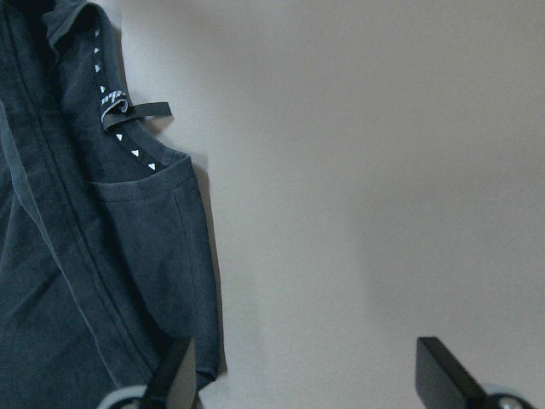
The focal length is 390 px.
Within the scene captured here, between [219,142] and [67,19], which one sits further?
[67,19]

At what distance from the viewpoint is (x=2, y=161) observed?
1.156 ft

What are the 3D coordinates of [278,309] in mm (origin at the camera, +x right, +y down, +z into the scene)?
(4, 72, 267)

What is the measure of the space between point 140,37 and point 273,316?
0.285 meters

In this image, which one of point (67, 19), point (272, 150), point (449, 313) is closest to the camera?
point (449, 313)

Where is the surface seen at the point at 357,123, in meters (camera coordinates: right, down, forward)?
(0.063, -0.061, 0.299)

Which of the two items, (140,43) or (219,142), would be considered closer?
(219,142)

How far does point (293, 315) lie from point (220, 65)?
0.220 m

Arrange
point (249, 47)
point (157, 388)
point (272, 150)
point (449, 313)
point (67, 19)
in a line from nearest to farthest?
1. point (157, 388)
2. point (449, 313)
3. point (272, 150)
4. point (249, 47)
5. point (67, 19)

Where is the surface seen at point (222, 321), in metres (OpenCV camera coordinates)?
(-0.035, 0.082, 0.273)

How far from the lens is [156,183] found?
31.5cm

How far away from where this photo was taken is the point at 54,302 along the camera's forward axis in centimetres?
30.0

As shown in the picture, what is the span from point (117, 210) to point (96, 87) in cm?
12.5

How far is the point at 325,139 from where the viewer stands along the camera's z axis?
0.300 m

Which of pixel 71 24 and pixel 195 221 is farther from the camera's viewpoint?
pixel 71 24

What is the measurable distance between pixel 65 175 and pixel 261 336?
0.676 ft

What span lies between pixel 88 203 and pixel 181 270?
9.9 centimetres

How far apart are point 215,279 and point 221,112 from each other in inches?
5.41

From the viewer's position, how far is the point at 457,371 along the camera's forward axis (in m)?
0.116

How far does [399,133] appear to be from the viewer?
0.288m

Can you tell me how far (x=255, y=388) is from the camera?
0.834 ft

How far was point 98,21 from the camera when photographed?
1.246 ft

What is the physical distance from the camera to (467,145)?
273mm
